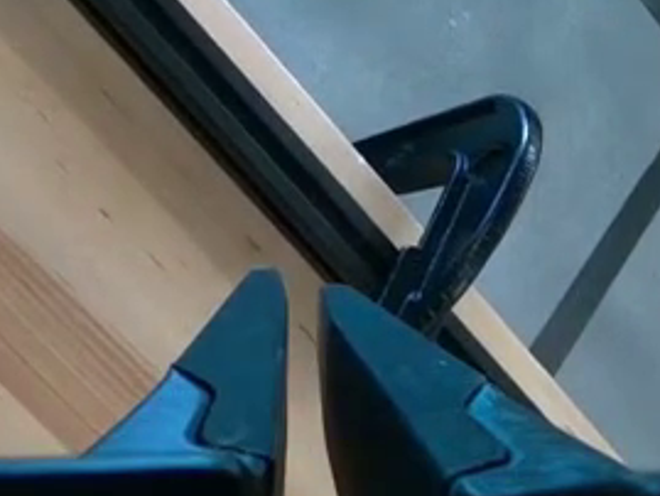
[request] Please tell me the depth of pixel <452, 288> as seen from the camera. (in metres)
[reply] roughly 0.263 m
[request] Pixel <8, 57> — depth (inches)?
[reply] roughly 9.2 in
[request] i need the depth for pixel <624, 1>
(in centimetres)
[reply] roughly 165.6 cm
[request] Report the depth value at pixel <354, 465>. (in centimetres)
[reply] roughly 8.8 cm
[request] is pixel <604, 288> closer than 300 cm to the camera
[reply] yes
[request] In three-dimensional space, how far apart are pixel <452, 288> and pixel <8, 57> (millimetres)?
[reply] roughly 157 mm
